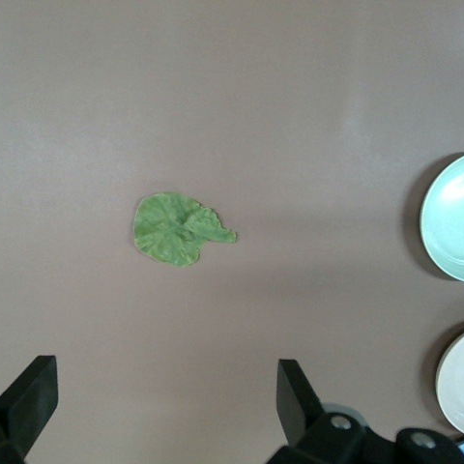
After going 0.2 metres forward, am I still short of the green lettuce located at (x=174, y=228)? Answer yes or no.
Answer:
yes
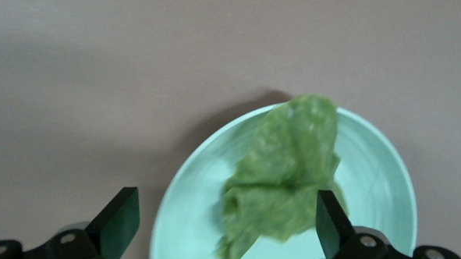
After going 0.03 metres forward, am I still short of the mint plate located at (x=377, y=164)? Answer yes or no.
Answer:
yes
